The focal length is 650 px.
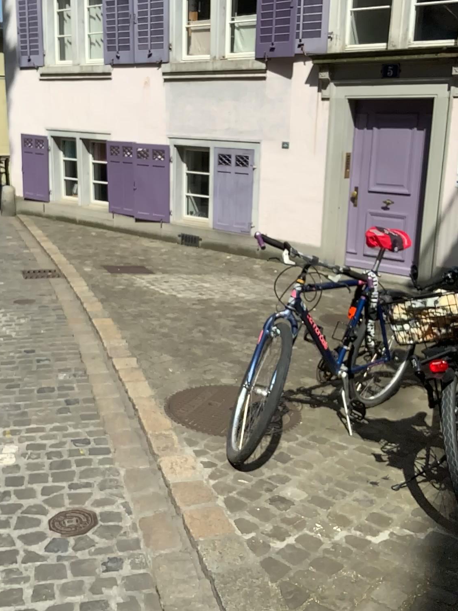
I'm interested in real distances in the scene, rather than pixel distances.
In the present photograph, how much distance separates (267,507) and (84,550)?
700 millimetres

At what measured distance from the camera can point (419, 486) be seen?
284 centimetres

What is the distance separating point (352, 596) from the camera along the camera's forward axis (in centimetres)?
207

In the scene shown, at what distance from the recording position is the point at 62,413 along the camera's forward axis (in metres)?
3.47

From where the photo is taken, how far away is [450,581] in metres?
2.20

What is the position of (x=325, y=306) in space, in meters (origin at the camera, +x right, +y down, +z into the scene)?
(0.47, 0.01, 3.16)

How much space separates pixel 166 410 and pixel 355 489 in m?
1.14

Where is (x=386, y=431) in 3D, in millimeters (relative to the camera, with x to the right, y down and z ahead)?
(799, 641, 3351)

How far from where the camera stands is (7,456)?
9.72 ft

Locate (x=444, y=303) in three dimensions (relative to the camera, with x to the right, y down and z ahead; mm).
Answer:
(840, -7, 2553)

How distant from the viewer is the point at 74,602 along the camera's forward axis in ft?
6.70

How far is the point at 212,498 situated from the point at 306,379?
4.73 ft

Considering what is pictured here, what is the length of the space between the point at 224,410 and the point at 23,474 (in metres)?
1.11

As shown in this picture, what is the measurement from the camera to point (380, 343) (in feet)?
10.9

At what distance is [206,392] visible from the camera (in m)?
3.73

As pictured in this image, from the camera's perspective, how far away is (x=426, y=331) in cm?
251
